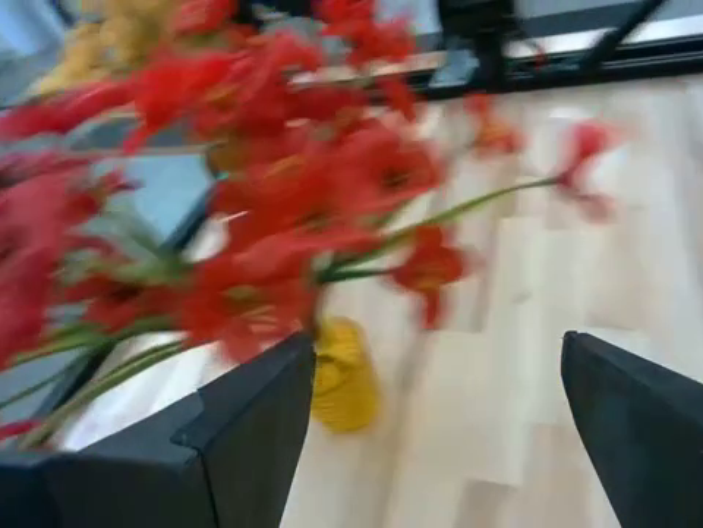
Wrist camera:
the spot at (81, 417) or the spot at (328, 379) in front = The spot at (328, 379).
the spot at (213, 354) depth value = 500 mm.
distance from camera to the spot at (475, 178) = 573 mm.
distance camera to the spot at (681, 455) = 63 mm.
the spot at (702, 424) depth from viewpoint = 60 mm.
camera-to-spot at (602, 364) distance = 83 mm.
